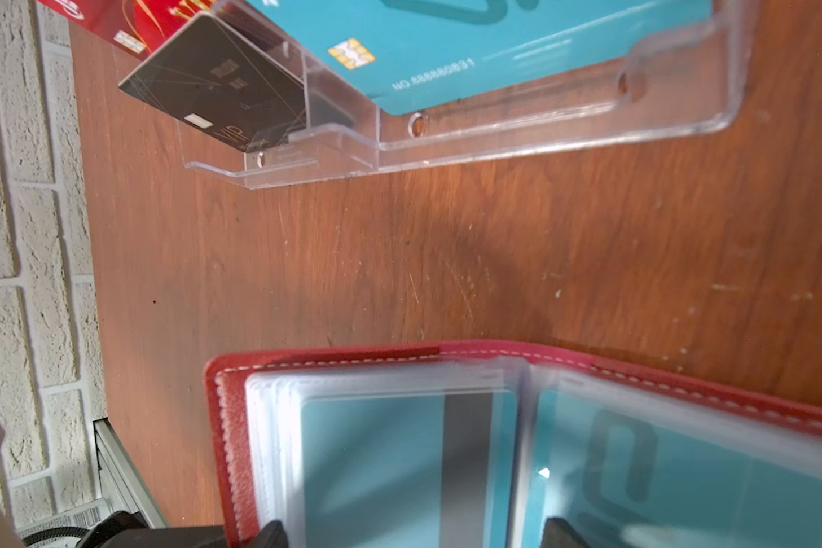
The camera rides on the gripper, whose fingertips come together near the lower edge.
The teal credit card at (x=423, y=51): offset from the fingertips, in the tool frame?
Right by 4 mm, then up by 101 mm, then forward by 50 mm

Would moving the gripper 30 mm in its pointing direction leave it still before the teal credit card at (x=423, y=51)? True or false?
True

